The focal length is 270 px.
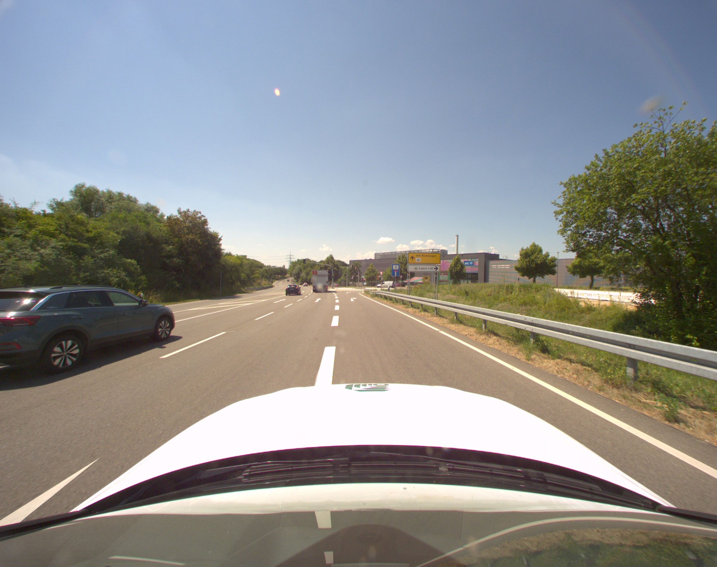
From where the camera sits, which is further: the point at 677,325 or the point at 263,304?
the point at 263,304

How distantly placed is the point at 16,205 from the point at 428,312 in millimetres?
32220

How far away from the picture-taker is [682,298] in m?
9.29

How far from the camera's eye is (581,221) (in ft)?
33.1

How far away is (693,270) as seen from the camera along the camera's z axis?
8.60 metres

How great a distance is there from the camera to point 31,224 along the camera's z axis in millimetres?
17633

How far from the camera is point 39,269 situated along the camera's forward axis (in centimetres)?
1486

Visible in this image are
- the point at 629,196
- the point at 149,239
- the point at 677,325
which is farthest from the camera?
the point at 149,239

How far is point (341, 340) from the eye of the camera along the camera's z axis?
7.19m

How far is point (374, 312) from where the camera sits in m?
13.7

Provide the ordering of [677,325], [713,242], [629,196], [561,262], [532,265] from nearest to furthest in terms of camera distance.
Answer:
1. [713,242]
2. [677,325]
3. [629,196]
4. [532,265]
5. [561,262]

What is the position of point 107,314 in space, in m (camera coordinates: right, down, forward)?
(-5.52, 0.69, 5.79)

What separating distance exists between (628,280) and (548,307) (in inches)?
206

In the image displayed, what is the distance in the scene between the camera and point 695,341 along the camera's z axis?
28.1 ft

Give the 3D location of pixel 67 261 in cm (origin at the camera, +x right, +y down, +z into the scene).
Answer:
(-1854, -124, 1678)

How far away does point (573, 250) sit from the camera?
11977 mm

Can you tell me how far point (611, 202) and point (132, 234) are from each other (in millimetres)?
34444

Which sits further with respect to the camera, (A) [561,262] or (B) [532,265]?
(A) [561,262]

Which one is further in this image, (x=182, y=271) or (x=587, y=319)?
(x=182, y=271)

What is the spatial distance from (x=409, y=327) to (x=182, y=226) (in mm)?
31822

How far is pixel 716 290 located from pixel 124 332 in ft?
54.2

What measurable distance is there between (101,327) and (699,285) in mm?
16174

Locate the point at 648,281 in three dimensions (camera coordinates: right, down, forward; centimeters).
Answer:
(1102, -1, 1039)
